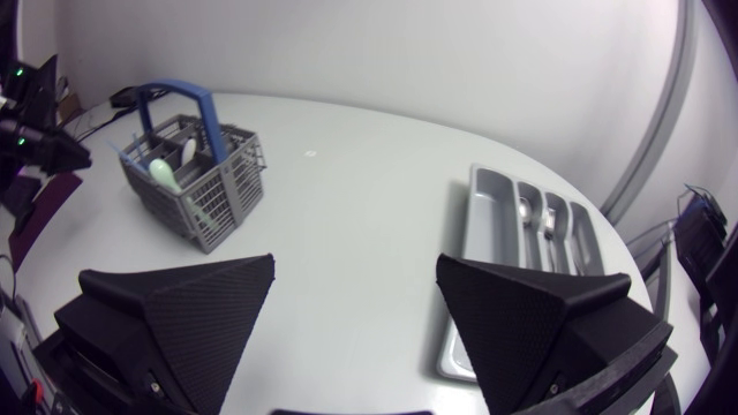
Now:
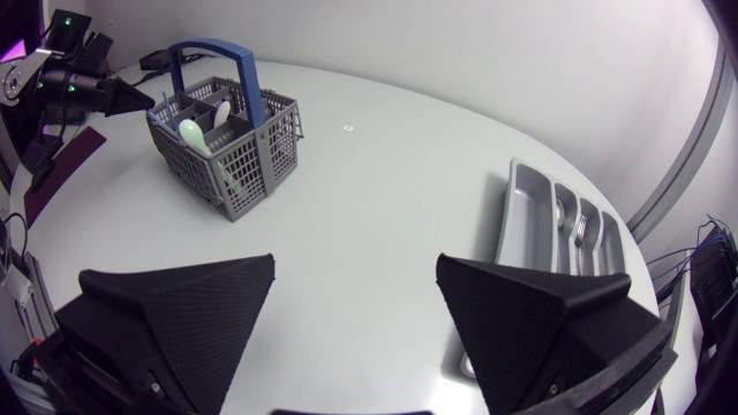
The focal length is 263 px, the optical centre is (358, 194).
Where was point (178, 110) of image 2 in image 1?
[148, 149]
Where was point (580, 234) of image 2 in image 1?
[550, 227]
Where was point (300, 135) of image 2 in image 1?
[263, 165]
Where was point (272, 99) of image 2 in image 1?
[235, 133]
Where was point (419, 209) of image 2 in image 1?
[382, 224]
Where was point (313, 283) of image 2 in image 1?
[287, 304]
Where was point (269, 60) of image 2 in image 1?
[235, 92]
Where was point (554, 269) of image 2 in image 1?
[522, 264]
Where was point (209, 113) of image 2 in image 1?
[177, 151]
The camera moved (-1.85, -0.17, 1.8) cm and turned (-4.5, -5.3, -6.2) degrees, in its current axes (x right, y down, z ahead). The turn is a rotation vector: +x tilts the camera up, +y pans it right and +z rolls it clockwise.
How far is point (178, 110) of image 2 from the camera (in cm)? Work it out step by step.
In image 1: (148, 149)
Lens distortion: too large to triangulate
Estimated depth ≈ 35.6 cm
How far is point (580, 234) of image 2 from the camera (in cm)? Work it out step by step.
In image 1: (550, 227)
Lens distortion: too large to triangulate
Estimated depth ≈ 34.9 cm
